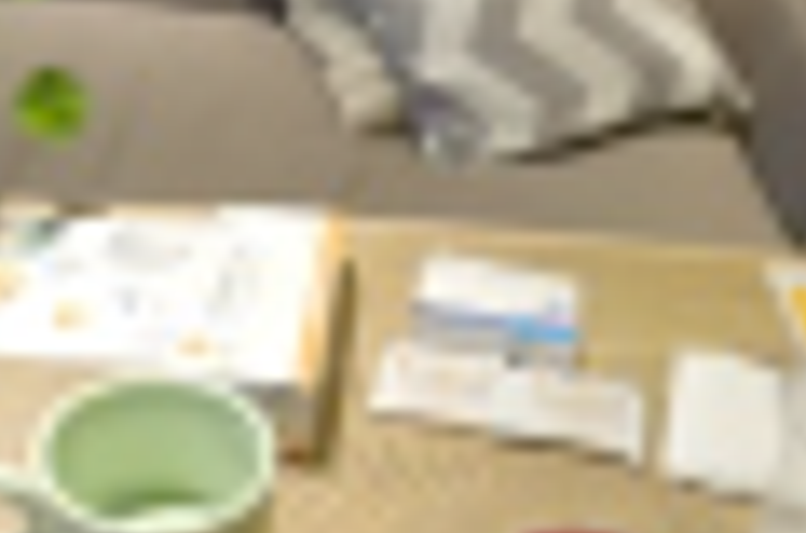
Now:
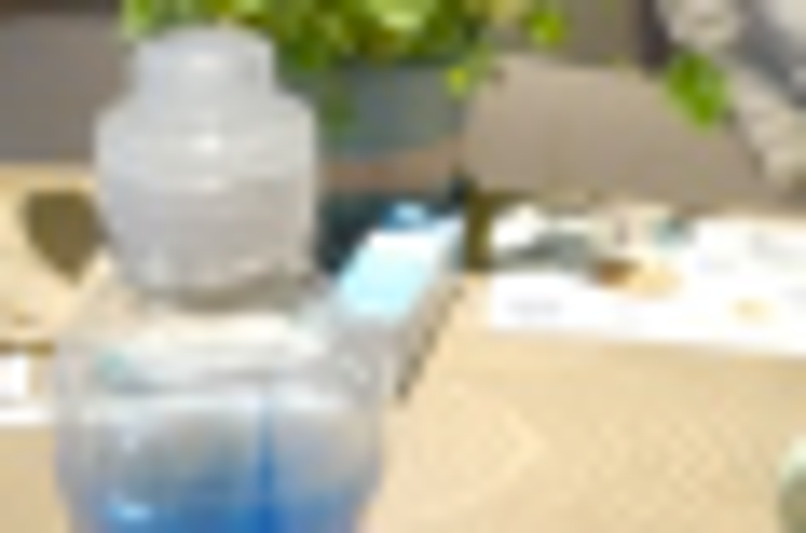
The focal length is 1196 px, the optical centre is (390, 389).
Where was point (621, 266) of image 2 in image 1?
out of view
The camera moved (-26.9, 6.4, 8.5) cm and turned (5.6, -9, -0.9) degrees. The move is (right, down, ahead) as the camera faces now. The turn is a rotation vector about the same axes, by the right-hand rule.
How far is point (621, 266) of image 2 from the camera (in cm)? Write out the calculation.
Match in image 1: out of view, so can't triangulate
Depth by eye ≈ 65.5 cm
